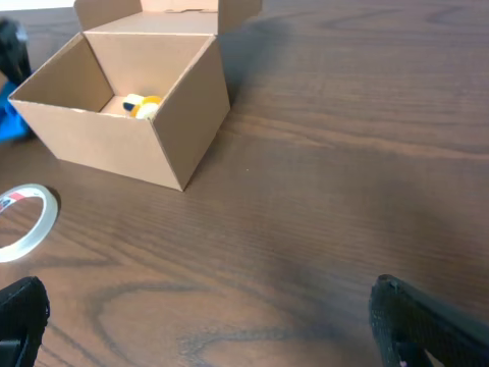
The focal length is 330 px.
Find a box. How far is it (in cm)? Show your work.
Pixel: (144, 51)
Edge pixels: (57, 53), (227, 97)
Apparent span = √((227 - 57)² + (97 - 53)²) = 176 px
True span ≈ 21.1 cm
Depth = focal length × true span / apparent span = 330 × 21.1 / 176 = 39.6 cm
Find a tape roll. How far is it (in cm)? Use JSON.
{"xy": [6, 254], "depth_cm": 34.2}
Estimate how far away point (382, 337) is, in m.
0.091
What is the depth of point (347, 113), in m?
0.366
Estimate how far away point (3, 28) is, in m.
0.420
